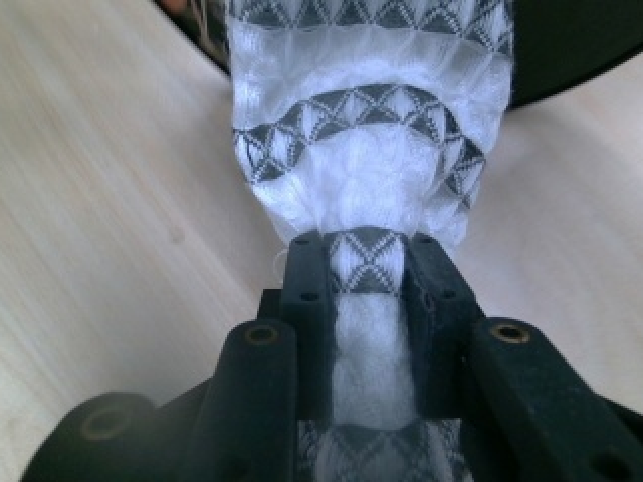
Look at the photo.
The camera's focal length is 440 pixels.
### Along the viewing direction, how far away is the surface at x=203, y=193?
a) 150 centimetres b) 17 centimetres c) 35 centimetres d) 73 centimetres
b

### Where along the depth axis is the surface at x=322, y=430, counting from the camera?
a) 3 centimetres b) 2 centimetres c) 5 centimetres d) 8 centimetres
d

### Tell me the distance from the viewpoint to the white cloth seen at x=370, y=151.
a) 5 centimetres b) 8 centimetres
b

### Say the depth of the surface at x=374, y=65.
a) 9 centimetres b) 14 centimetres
a

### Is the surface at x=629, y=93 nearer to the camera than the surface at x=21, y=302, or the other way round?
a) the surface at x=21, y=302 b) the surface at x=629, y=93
a

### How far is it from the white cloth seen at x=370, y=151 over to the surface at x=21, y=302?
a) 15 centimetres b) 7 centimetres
a

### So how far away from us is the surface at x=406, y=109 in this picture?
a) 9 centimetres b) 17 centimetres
a

